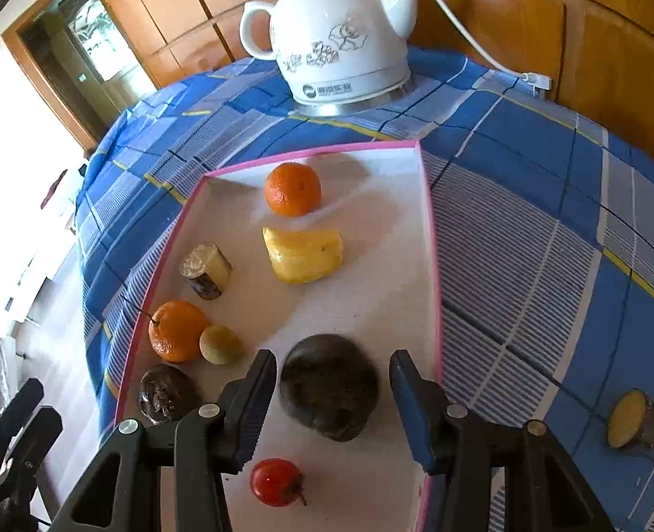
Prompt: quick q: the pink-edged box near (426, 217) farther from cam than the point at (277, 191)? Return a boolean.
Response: False

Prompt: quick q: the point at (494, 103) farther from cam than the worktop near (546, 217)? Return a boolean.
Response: True

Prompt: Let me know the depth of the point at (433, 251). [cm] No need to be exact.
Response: 13

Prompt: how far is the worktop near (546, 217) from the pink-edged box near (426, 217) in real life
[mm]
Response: 101

